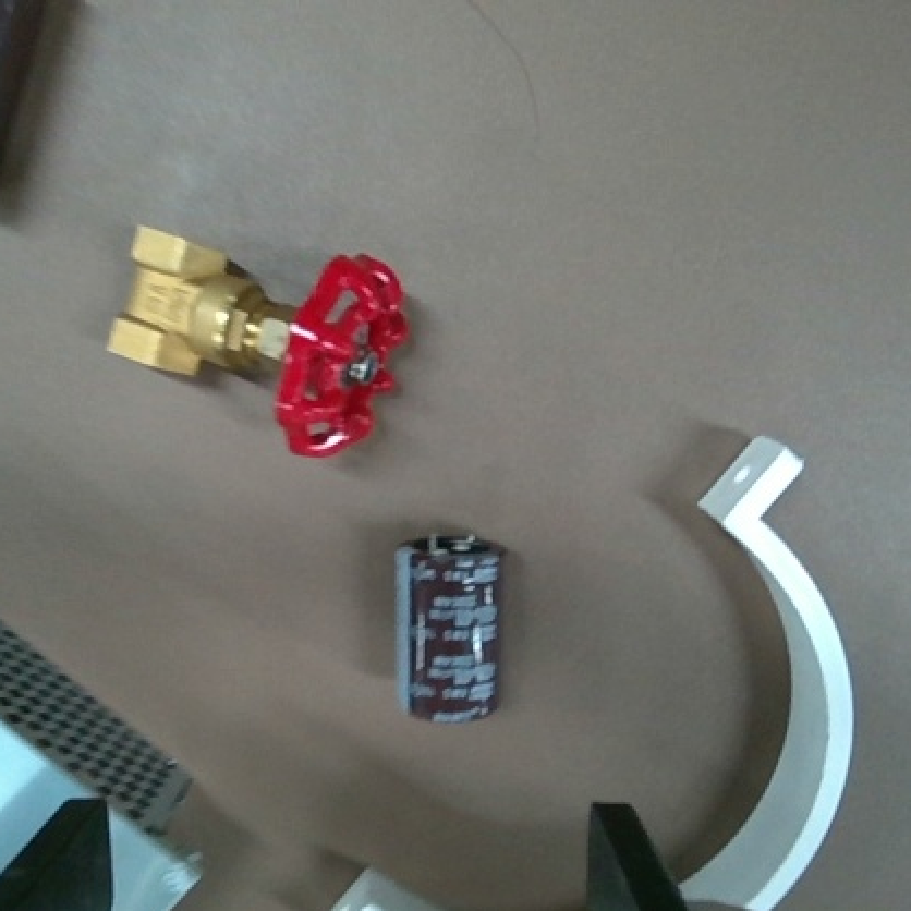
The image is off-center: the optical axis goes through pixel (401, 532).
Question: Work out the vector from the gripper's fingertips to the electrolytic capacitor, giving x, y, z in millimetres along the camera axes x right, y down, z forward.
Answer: [23, -36, 63]

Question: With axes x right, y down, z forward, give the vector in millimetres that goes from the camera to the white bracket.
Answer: [117, 56, 249]

